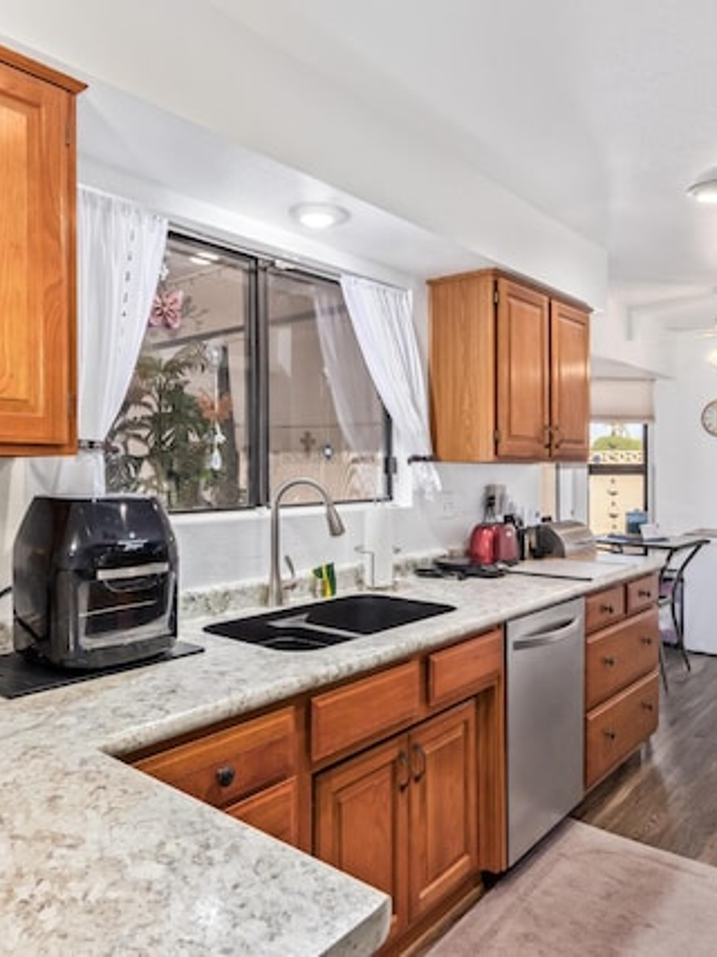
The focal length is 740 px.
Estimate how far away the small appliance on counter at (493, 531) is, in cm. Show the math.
Edge pixels: (489, 484), (489, 568)
Physical size ≈ 36.9 cm
Apparent size = 568 - 484 = 84 px
Distance from the camera = focal length * physical size / apparent size = 740 * 36.9 / 84 = 325.1 cm
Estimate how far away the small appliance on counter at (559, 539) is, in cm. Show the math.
Edge pixels: (530, 543), (596, 543)
Physical size ≈ 31.2 cm
Apparent size = 596 - 530 = 66 px
Distance from the camera = focal length * physical size / apparent size = 740 * 31.2 / 66 = 349.8 cm
